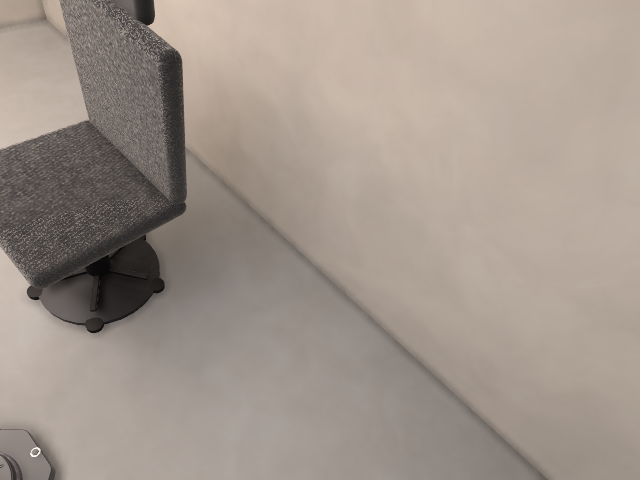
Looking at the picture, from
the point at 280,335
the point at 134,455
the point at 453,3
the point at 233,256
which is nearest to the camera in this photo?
the point at 453,3

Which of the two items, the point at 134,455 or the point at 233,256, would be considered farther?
the point at 233,256

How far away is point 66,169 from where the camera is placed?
4.267 feet

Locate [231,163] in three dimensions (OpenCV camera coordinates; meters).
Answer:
(-0.417, -0.361, 1.979)

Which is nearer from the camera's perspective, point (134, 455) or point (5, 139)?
point (134, 455)

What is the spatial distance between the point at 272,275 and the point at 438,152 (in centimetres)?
94.5

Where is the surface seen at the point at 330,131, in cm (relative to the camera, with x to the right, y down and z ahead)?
(3.6, -37.2, 143.9)

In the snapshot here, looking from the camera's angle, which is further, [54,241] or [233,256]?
[233,256]

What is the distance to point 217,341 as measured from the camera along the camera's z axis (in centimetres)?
161.7

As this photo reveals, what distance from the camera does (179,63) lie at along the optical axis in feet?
3.163

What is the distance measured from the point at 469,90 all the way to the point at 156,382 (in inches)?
53.63

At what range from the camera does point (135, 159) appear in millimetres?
1330

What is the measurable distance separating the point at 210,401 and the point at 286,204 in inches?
33.26

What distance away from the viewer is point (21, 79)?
2.229m

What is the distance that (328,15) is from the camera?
1.212m

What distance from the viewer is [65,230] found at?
117.5 cm

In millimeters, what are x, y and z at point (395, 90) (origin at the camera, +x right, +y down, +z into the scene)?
(214, -423, 1187)

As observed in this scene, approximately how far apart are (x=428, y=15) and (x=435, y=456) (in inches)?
57.03

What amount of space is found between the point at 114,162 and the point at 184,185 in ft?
0.923

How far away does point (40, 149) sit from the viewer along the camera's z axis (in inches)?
52.14

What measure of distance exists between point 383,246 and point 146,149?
860mm

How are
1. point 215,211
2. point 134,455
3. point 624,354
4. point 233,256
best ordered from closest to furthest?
point 624,354 < point 134,455 < point 233,256 < point 215,211

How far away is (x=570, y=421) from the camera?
136.5 centimetres
